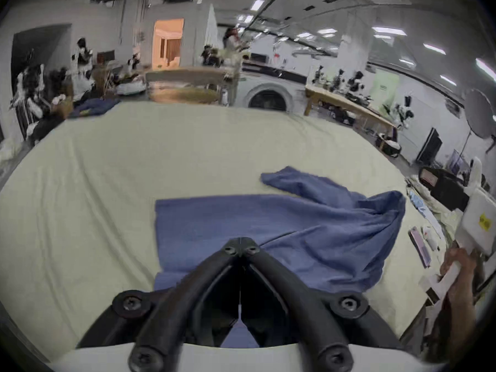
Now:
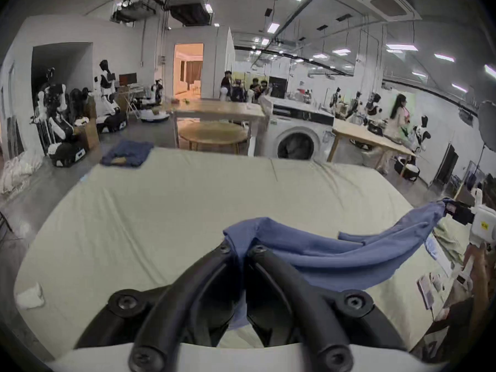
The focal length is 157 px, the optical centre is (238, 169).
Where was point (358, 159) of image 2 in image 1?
hidden
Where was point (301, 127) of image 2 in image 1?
[272, 84]
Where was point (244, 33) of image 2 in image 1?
[228, 10]
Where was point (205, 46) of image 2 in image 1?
[185, 21]
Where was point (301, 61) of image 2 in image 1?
[285, 39]
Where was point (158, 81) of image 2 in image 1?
[135, 56]
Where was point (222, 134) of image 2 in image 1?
[194, 97]
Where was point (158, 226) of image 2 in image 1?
[105, 152]
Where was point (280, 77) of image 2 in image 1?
[262, 54]
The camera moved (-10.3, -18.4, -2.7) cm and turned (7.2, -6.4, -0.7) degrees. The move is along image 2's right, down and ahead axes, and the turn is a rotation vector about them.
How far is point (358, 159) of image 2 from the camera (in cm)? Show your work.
Match in image 1: hidden, so can't triangulate
Depth ≈ 276.3 cm
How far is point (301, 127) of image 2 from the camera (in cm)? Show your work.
Match in image 1: (272, 84)
Lens distortion: too large to triangulate
Depth ≈ 120.6 cm
